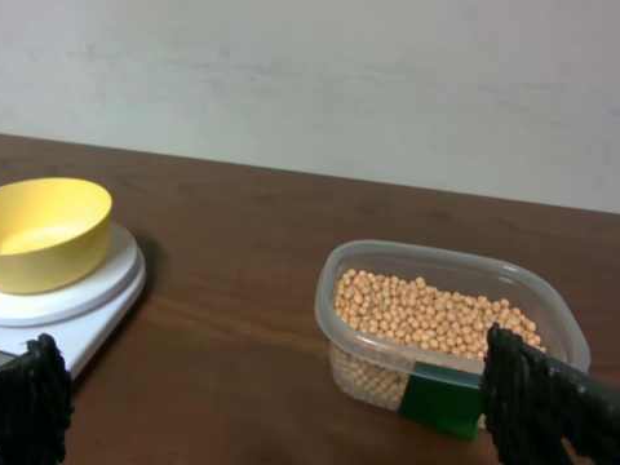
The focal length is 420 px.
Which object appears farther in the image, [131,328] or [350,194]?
[350,194]

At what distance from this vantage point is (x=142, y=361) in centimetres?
29.6

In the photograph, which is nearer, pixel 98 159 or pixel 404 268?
pixel 404 268

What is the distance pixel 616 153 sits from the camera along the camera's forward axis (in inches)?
21.85

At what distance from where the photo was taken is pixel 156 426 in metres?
0.254

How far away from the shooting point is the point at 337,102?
56.7 cm

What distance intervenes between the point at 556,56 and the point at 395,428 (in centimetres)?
46.6

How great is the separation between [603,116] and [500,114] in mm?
115

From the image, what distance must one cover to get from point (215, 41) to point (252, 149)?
0.153 meters

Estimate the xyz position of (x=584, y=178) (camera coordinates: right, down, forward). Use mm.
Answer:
(352, -69, 575)

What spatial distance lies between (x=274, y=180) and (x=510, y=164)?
313 mm

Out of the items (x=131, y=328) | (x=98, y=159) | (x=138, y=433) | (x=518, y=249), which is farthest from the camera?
(x=98, y=159)

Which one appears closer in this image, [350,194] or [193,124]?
[350,194]

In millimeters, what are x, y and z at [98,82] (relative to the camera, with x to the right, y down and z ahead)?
(-315, -225, 593)

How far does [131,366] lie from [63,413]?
0.738 feet

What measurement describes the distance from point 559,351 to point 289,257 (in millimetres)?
236

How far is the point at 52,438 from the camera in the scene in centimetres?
8.2

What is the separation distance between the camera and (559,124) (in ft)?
1.794

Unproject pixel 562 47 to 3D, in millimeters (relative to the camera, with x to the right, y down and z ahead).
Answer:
(287, -213, 507)

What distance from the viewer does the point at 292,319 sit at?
0.350 m

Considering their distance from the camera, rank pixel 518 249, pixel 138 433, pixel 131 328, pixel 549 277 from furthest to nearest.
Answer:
pixel 518 249 > pixel 549 277 > pixel 131 328 > pixel 138 433

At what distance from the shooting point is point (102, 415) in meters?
0.256

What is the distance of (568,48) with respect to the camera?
507 mm
